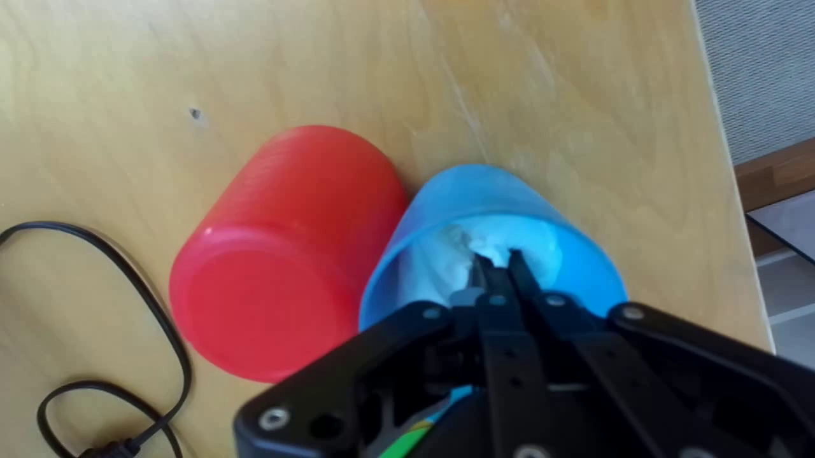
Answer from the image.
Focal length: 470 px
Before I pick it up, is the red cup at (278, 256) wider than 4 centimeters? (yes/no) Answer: yes
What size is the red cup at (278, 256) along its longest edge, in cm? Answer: 9.9
